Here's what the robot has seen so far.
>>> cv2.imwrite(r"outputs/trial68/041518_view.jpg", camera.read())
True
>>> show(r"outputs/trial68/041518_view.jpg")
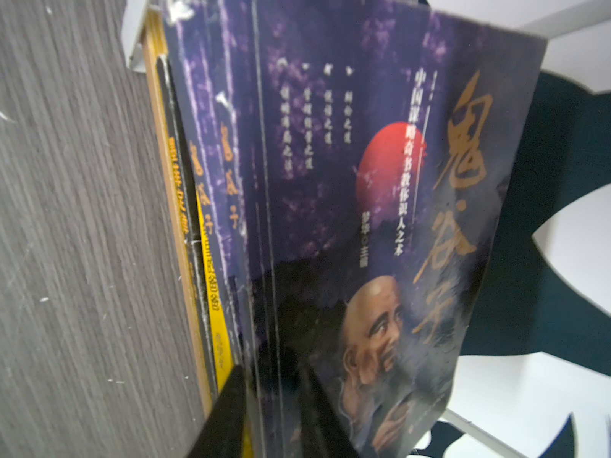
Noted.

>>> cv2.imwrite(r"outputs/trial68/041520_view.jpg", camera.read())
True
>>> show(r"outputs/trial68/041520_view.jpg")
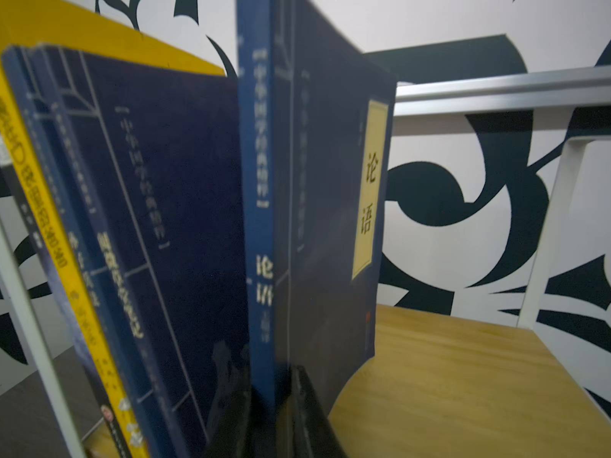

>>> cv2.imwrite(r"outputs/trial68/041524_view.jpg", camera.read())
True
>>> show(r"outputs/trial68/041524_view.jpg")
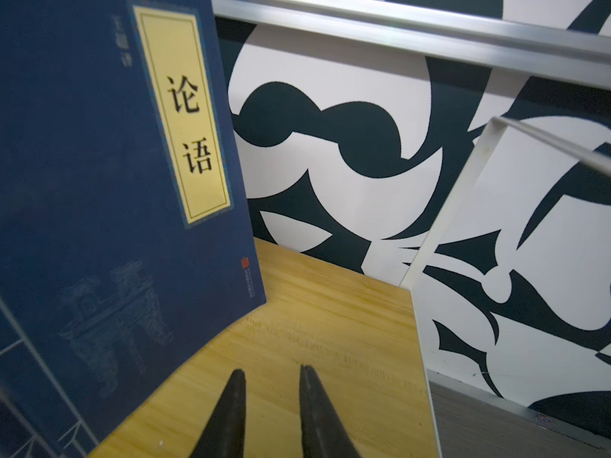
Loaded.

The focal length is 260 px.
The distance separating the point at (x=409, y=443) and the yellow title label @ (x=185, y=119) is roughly 21.4 centimeters.
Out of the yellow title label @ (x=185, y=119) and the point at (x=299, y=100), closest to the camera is the yellow title label @ (x=185, y=119).
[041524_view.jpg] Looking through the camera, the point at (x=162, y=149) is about 12.6 centimeters away.
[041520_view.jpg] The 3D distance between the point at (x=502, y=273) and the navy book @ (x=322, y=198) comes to 37.1 centimeters.
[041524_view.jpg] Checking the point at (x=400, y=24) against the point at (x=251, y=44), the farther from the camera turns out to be the point at (x=251, y=44).
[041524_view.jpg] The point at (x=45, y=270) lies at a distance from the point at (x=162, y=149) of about 7.2 centimeters.
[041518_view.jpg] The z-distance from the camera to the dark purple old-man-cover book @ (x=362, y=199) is 8.5 centimeters.
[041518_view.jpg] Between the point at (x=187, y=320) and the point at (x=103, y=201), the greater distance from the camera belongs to the point at (x=187, y=320).
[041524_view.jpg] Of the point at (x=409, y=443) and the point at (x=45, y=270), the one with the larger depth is the point at (x=409, y=443).
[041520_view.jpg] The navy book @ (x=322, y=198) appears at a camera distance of 9.6 centimeters.
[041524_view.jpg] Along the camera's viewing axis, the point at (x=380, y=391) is 17.6 centimeters out.
